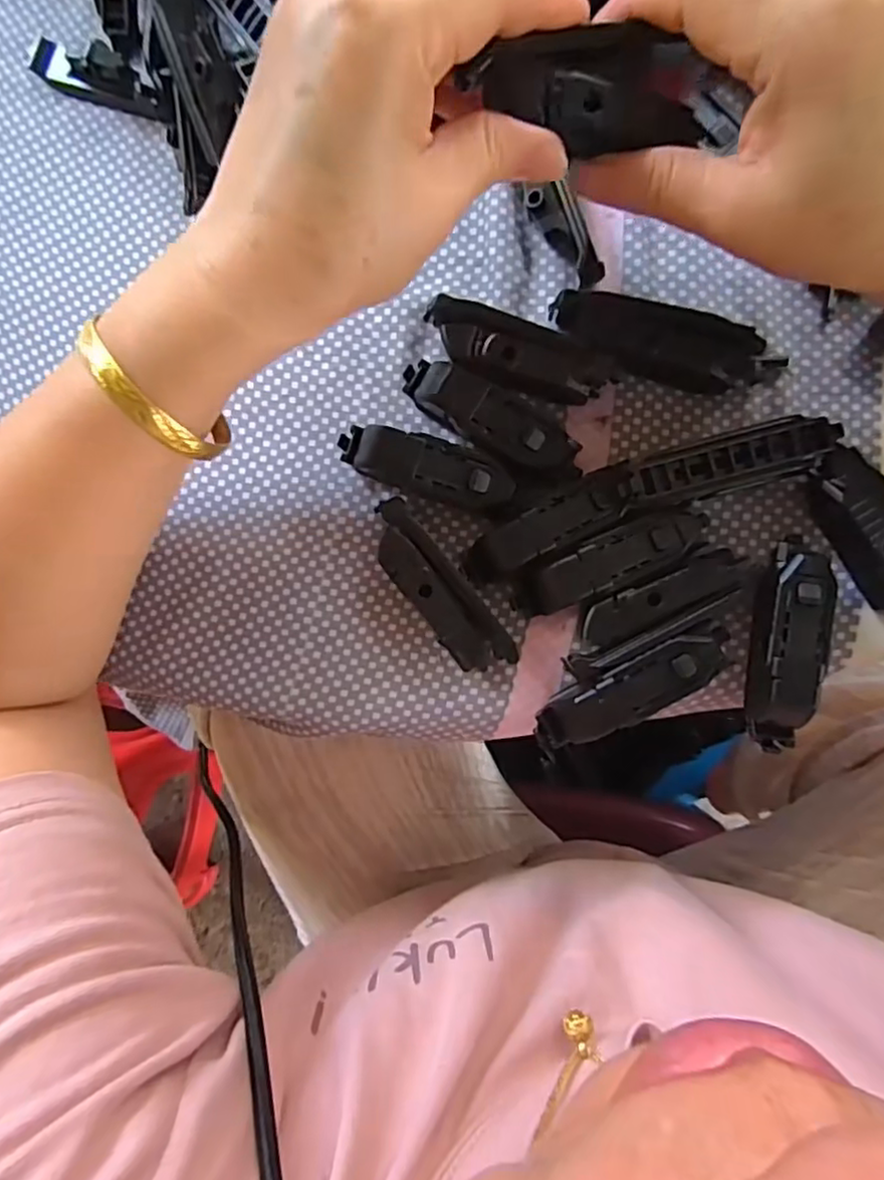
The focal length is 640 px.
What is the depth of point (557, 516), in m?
0.240
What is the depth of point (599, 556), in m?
0.240
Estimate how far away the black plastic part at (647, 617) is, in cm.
24.8
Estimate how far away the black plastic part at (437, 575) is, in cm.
25.6
